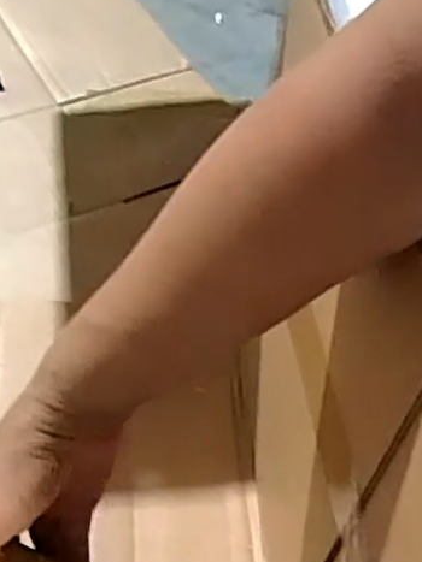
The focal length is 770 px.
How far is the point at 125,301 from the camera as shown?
310 millimetres

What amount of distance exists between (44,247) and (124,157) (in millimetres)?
149

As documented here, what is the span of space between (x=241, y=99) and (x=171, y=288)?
0.58m

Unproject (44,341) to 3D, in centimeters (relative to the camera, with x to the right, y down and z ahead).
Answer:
(-12.7, 4.5, 57.3)

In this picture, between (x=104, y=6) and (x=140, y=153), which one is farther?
(x=104, y=6)

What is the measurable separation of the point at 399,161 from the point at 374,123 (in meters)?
0.02

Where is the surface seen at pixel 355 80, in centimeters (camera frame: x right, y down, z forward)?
(4.2, -5.9, 24.6)

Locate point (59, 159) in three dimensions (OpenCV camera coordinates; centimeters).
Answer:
(-14.5, -11.4, 74.6)

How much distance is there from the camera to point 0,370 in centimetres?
55.6

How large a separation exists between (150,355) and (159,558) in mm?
216

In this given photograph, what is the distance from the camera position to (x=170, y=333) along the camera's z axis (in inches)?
12.23

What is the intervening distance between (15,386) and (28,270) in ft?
0.40

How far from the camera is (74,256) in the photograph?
656 millimetres

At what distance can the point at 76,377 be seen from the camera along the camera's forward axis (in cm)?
32.7

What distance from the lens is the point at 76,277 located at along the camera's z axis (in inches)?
25.20

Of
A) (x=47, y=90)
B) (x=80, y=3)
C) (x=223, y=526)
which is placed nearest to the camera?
(x=223, y=526)

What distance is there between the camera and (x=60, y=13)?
3.085 ft

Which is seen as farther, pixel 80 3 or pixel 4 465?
pixel 80 3

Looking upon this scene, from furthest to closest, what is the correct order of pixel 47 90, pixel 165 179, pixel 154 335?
pixel 47 90 > pixel 165 179 > pixel 154 335

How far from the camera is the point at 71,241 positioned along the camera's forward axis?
666mm

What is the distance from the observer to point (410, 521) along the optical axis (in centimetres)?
27.7

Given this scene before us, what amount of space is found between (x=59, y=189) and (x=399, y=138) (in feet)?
1.67

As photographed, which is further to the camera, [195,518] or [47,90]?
[47,90]
